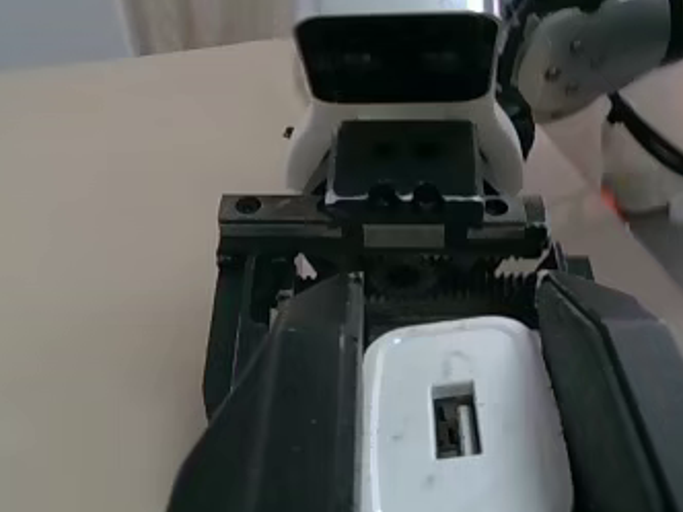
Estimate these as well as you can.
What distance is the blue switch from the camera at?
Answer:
Not in frame
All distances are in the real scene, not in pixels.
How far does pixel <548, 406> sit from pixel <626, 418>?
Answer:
Around 15 mm
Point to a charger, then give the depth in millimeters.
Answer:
<465, 443>, 80 mm
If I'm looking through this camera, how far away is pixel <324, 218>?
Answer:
Around 187 mm
